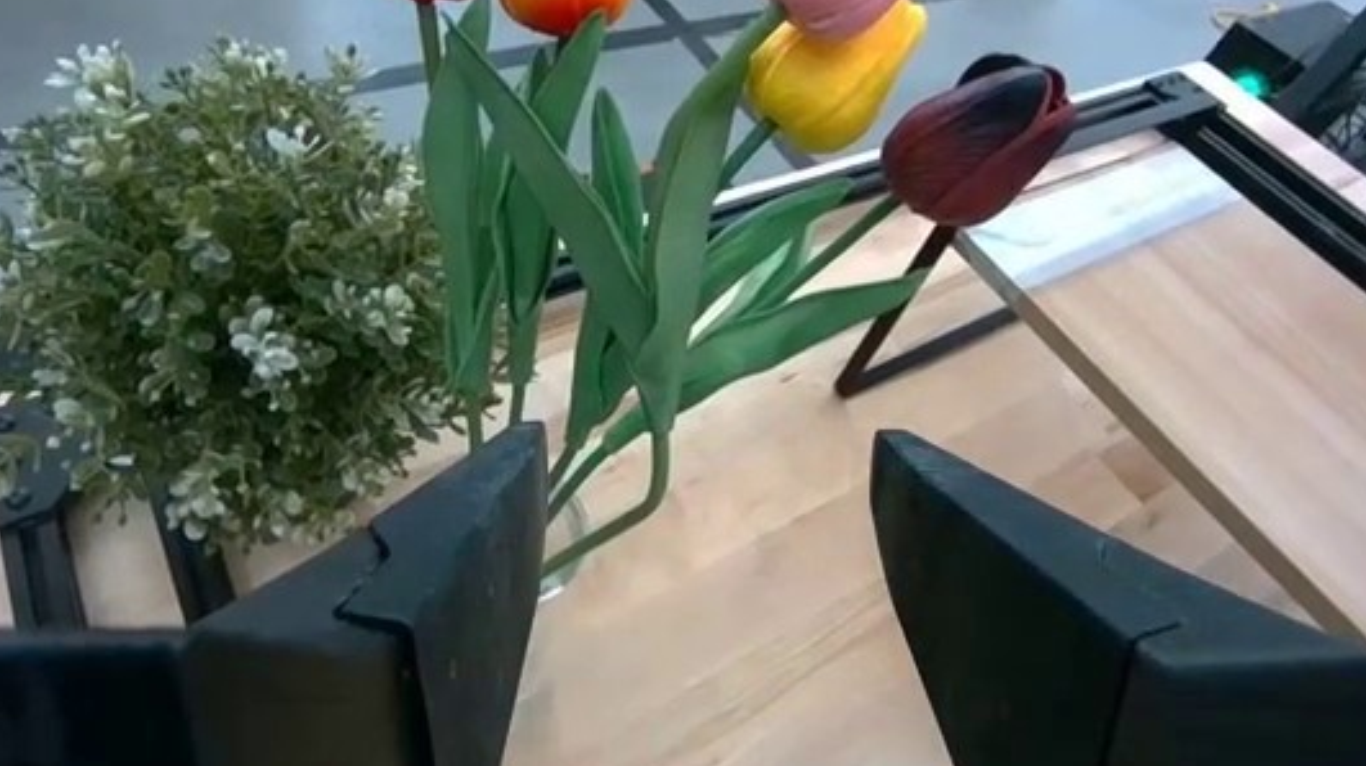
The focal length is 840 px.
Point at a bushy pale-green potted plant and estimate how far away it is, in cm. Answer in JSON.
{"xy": [204, 345], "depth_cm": 24.5}
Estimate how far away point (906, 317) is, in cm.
55.5
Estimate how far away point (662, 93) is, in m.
2.094
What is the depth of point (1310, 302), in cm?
41.2
